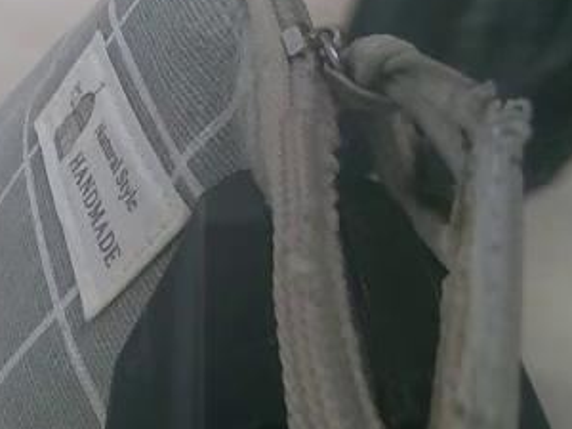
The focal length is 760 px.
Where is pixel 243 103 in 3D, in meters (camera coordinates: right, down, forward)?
(-0.005, -0.014, 0.094)

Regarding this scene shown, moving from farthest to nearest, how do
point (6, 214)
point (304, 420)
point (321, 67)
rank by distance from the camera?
point (6, 214)
point (321, 67)
point (304, 420)

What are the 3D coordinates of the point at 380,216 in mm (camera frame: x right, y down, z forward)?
(9, 0, 73)

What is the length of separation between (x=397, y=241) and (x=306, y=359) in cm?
1.6

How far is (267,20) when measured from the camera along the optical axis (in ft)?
0.300

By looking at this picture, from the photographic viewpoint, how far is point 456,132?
75 mm

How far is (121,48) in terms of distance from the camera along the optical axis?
0.421 ft

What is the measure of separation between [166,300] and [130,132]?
0.057 meters

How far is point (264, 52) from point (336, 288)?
3.6 cm

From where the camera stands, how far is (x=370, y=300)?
0.214ft

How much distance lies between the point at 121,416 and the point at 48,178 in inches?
3.32

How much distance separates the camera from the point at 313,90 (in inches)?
3.22

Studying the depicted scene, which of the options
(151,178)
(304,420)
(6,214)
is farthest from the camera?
(6,214)

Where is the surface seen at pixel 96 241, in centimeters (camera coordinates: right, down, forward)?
(-3.0, 0.4, 11.9)

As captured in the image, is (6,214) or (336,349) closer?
(336,349)

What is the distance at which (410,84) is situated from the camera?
8.3 cm

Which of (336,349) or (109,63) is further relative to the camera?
(109,63)

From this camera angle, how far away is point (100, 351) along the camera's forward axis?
11.1cm

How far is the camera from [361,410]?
59mm

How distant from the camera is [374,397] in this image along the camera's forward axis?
0.060 meters

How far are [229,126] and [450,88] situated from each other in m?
0.032

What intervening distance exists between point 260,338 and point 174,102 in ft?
0.189

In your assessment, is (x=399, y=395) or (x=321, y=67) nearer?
(x=399, y=395)
